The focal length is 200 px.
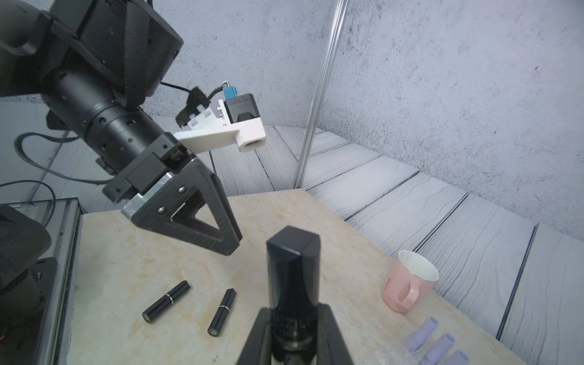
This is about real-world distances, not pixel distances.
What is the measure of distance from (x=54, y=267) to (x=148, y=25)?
1.340 ft

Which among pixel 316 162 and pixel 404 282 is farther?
pixel 316 162

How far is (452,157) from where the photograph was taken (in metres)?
0.51

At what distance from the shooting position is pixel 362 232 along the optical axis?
2.331 ft

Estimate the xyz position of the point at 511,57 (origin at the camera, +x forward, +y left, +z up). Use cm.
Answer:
(41.6, -45.2, 26.1)

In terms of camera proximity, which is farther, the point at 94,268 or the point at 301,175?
the point at 301,175

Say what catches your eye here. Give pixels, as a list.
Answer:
- glossy black lipstick tube [292,268]

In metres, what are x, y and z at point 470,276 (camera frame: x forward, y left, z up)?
(0.498, -0.442, -0.185)

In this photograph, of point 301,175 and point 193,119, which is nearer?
point 193,119

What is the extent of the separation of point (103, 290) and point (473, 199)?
2.546 feet

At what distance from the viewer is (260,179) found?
2.594 feet

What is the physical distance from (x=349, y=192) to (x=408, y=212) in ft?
0.64

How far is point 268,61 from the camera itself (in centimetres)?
61.2

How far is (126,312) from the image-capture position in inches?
12.66

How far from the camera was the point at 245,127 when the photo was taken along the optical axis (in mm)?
209

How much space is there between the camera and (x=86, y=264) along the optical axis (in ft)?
1.21

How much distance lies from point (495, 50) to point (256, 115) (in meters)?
0.56

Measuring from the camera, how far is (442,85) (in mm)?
504
